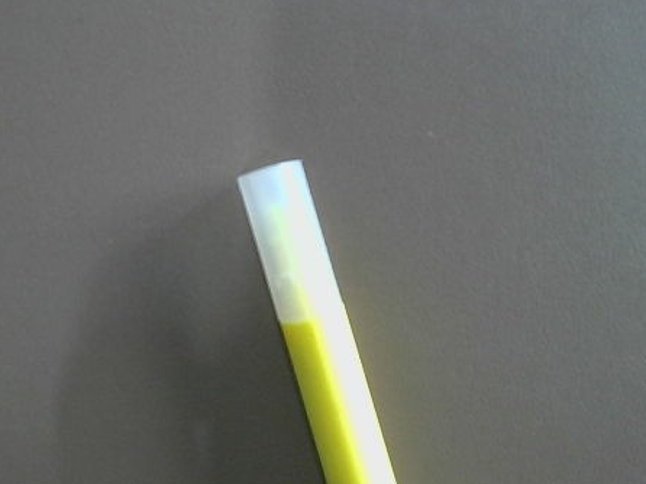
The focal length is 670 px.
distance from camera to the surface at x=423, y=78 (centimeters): 16.3
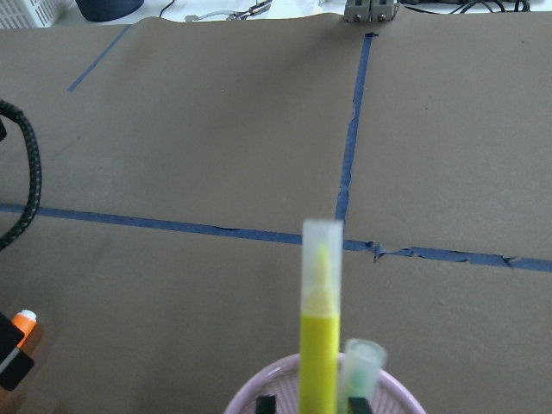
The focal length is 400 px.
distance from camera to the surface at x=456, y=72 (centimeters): 46.0
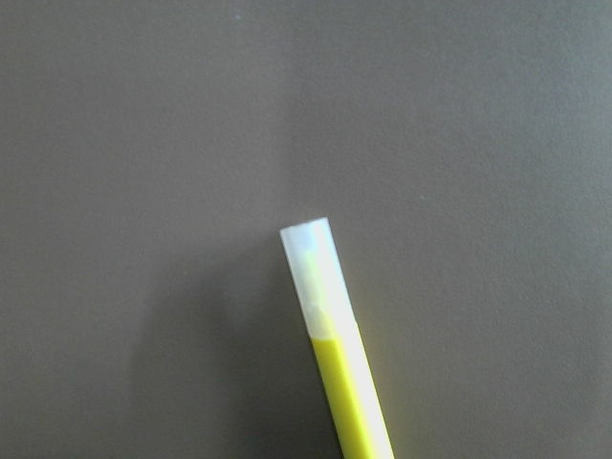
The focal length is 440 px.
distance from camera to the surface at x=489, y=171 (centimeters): 14.6
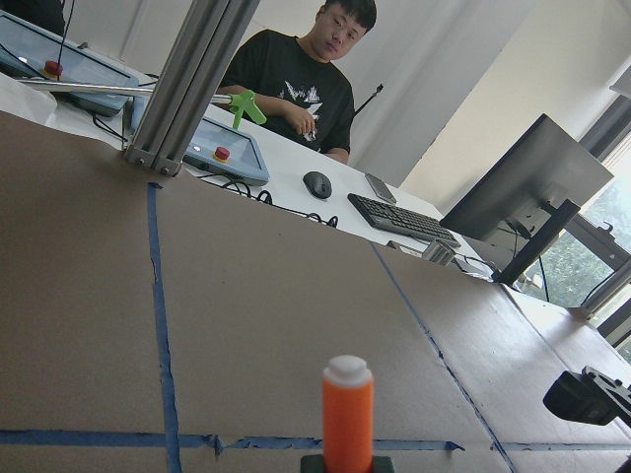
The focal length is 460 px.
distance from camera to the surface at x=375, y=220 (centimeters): 123.1
